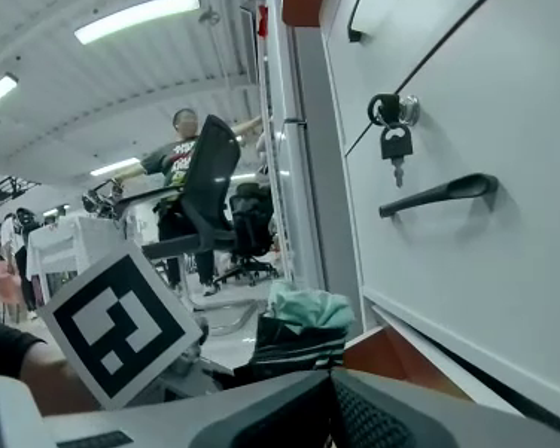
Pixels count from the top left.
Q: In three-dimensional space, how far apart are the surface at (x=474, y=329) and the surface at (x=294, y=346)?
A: around 4.8 inches
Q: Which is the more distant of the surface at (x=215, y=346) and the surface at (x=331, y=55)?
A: the surface at (x=215, y=346)
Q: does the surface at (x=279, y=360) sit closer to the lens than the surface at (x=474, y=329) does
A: no
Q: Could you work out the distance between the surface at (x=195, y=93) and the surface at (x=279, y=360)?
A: around 151.8 inches
